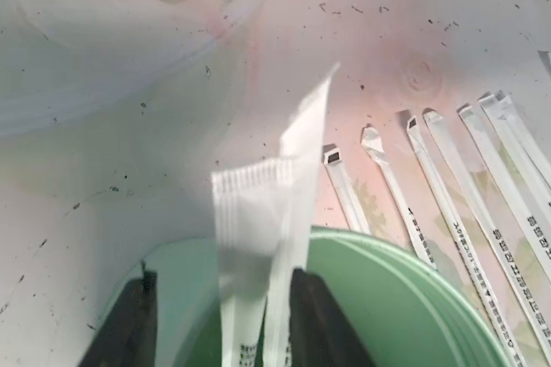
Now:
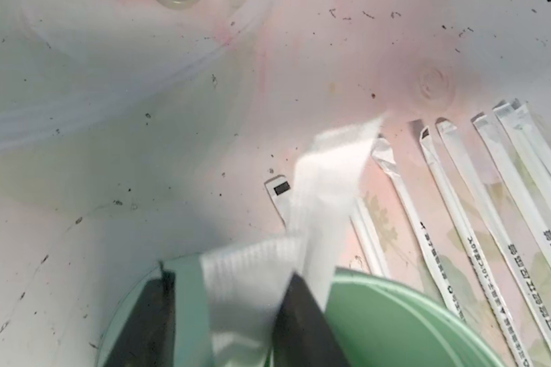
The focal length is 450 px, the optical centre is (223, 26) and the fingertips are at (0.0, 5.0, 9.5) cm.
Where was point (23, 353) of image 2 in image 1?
[22, 334]
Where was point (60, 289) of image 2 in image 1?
[58, 272]
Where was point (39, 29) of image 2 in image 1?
[36, 21]
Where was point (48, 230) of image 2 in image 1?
[46, 216]
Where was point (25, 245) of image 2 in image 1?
[24, 230]
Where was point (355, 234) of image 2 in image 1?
[345, 220]
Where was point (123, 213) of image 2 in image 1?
[119, 199]
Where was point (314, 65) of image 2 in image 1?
[305, 57]
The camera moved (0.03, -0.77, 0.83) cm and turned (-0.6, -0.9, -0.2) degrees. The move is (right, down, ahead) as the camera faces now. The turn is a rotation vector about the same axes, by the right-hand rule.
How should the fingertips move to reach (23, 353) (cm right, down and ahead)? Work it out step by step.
In image 1: (22, 334)
Lens distortion: small
With the camera's turn undone = (22, 334) rotated by (0.6, 0.9, 0.2) degrees = (31, 324)
Disparity in y = 324 - 353 = -29 px
Pixels from centre = 324 - 26 = 298 px
Depth = (focal length * move down - pixels from centre * move ahead) / disparity = (450 * (-0.77) - 298 * 0.83) / (-29) = (-346.5 - 247.34) / (-29) = -593.84 / (-29) = 20.5 cm
Right of the camera ~ -9.0 cm
Down from the camera ~ 14.0 cm
From the fingertips = (right, down, depth) - fingertips = (-9.0, 14.0, 20.5) - (0.0, 5.0, 9.5) = (-9.0, 9.0, 11.0) cm
Between the fingers? no
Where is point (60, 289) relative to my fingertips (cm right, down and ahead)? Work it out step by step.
In image 1: (58, 272)
Lens distortion: small
With the camera's turn undone = (58, 272) rotated by (0.6, 0.9, 0.2) degrees = (66, 264)
Disparity in y = 264 - 289 = -25 px
Pixels from centre = 264 - 26 = 238 px
Depth = (focal length * move down - pixels from centre * move ahead) / disparity = (450 * (-0.77) - 238 * 0.83) / (-25) = (-346.5 - 197.54) / (-25) = -544.04 / (-25) = 21.8 cm
Right of the camera ~ -7.8 cm
Down from the camera ~ 11.9 cm
From the fingertips = (right, down, depth) - fingertips = (-7.8, 11.9, 21.8) - (0.0, 5.0, 9.5) = (-7.8, 6.9, 12.3) cm
Between the fingers? no
